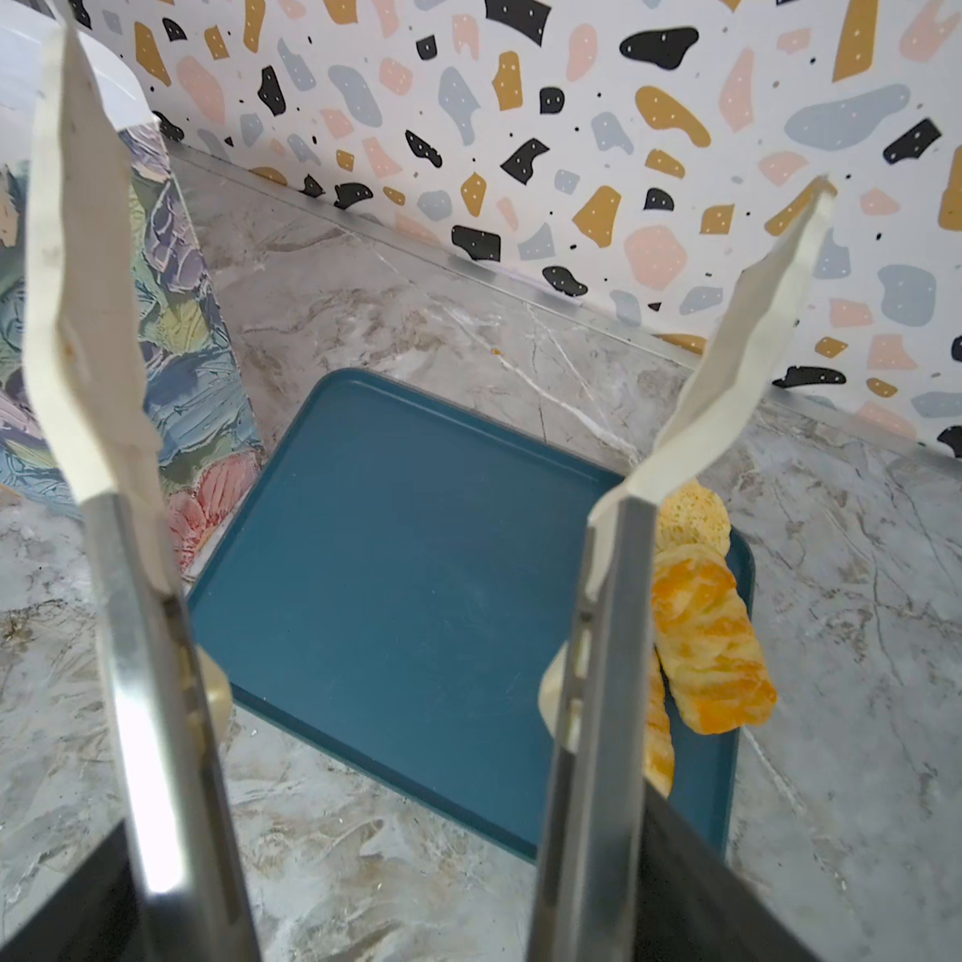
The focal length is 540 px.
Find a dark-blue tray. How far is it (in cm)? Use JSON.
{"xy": [383, 592], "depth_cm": 39.8}
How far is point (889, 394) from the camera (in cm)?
50.0
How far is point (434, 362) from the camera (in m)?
0.507
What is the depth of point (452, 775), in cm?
34.9
